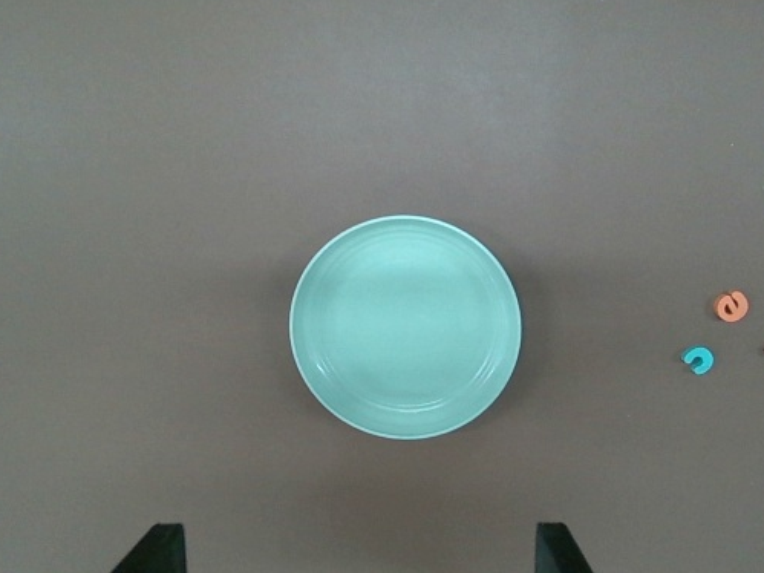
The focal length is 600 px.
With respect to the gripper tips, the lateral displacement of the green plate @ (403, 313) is 1.3 cm right.
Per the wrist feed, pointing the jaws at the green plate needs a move up.
